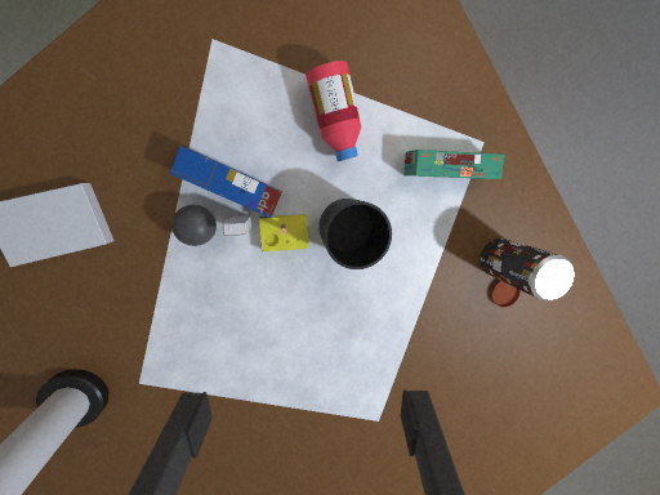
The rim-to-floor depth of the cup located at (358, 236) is 3.1 inches.
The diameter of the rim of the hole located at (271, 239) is 0.8 inches.
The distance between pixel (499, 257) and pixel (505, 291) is 4.2 inches.
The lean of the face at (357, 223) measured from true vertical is 90 degrees.
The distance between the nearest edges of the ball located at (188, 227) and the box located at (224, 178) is 1.0 inches.
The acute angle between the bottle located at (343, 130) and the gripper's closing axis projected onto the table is 76 degrees.
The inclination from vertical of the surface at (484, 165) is 90 degrees.
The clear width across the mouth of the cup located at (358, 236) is 3.3 inches.
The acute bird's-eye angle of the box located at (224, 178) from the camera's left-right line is 25 degrees.
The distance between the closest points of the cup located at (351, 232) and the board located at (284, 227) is 0.7 inches.
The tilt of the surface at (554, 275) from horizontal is 0 degrees.
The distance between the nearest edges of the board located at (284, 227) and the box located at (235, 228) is 0.5 inches.
